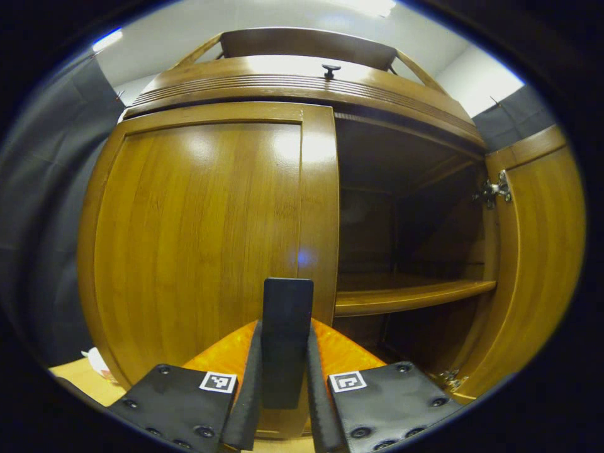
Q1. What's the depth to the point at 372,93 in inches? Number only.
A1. 7.8

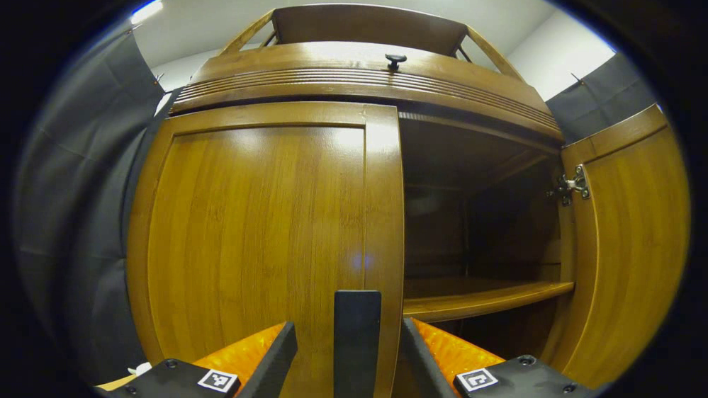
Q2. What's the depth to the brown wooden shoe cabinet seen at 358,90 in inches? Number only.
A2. 8.8

